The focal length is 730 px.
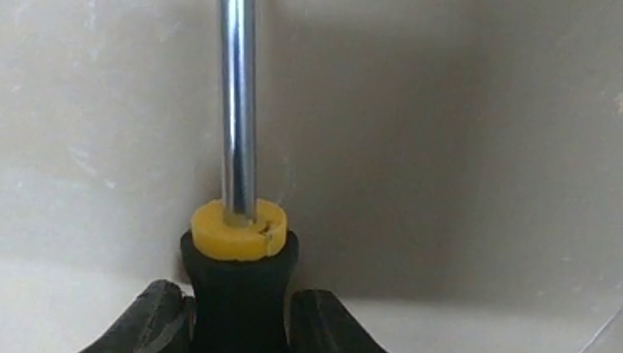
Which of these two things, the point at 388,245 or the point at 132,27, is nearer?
the point at 132,27

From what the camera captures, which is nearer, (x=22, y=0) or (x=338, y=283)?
(x=22, y=0)

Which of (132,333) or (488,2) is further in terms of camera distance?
(488,2)

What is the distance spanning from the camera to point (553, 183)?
0.144 meters

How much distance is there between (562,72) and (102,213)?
0.092m

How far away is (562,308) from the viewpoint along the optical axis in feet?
0.520

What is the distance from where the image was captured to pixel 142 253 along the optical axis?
15.2cm

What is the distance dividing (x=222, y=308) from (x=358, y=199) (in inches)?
1.39

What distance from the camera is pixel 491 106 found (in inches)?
5.38

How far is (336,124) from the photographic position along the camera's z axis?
13.8 centimetres

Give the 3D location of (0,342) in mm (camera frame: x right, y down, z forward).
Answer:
(-73, 39, 163)

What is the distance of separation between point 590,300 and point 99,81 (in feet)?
0.362

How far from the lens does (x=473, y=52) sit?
0.132 m

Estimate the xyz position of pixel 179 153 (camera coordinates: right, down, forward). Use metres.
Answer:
(-0.026, -0.004, 0.141)

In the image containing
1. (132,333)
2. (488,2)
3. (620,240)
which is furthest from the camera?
(620,240)

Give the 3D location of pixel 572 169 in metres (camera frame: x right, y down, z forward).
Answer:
(0.050, -0.001, 0.143)

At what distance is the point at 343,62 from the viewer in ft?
0.433

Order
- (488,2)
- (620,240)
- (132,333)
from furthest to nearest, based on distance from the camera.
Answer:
(620,240) > (488,2) > (132,333)

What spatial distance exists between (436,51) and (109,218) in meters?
0.073

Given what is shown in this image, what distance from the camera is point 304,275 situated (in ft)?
0.500

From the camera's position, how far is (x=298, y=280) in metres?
0.152
